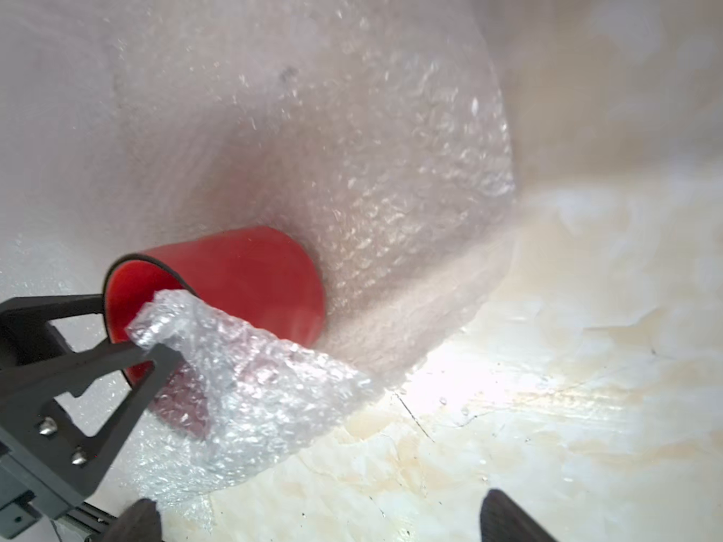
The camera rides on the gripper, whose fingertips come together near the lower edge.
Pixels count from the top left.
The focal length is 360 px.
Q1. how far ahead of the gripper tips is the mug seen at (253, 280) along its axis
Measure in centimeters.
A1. 10 centimetres.

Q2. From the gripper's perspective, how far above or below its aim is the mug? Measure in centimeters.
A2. Up: 2 centimetres.

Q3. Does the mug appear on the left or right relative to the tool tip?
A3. Left.

